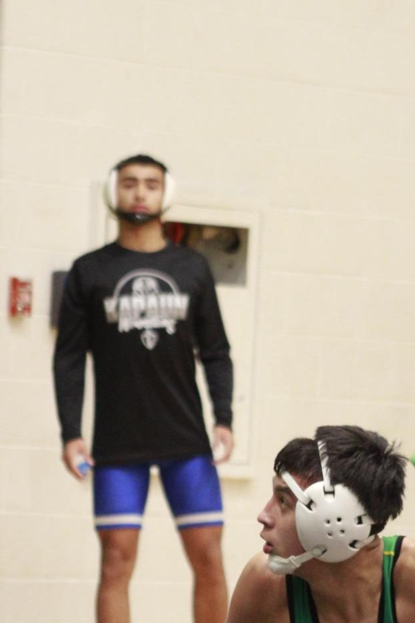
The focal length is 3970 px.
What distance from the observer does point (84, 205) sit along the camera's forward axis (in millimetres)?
14165

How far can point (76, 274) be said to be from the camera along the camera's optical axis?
13264 mm

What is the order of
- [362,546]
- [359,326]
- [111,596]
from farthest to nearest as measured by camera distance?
[359,326]
[111,596]
[362,546]

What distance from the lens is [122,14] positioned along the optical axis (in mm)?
14370

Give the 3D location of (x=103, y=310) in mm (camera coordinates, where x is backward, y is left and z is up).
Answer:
(-13187, 344, 2)

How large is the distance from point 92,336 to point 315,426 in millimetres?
2441

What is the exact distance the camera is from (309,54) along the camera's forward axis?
1519 centimetres

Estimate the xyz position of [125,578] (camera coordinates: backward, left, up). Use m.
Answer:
(-13.01, 0.27, -0.87)

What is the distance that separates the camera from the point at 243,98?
1488 cm

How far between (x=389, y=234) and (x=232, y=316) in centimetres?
99

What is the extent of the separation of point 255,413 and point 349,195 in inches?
40.1

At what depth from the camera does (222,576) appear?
13.2m

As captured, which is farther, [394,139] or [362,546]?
[394,139]

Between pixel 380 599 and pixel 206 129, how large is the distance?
7.89 meters

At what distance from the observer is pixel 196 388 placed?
13376 millimetres

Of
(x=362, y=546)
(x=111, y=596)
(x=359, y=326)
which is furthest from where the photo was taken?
(x=359, y=326)

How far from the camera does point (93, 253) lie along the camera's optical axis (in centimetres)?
1334

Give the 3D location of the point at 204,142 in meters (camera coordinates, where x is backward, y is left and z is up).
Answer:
(-14.72, 0.01, 0.63)

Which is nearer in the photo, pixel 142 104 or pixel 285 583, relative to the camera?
pixel 285 583

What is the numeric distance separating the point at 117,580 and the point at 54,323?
136 centimetres

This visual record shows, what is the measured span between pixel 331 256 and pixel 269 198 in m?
0.43

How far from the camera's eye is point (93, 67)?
1423 cm
